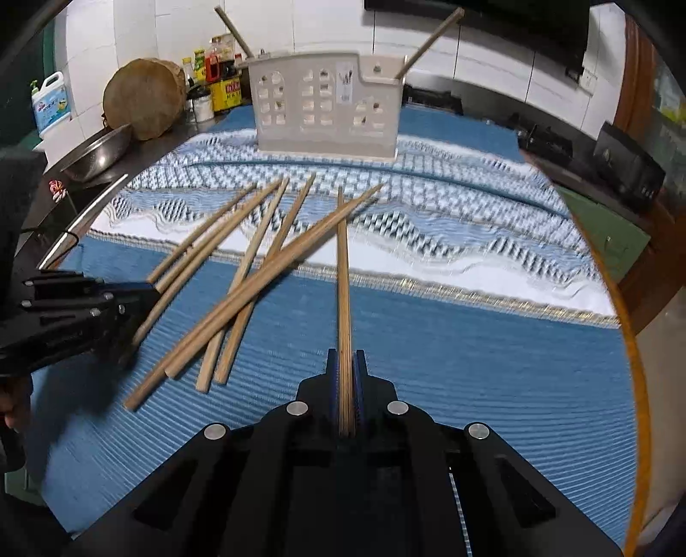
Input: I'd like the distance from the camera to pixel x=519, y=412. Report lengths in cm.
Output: 12.2 centimetres
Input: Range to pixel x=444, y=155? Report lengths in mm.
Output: 334 millimetres
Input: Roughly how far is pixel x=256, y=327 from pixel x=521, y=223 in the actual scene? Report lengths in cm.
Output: 28.1 centimetres
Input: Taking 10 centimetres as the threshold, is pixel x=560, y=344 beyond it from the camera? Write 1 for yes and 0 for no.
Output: 1
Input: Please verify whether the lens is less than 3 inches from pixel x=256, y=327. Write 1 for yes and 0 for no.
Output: 0
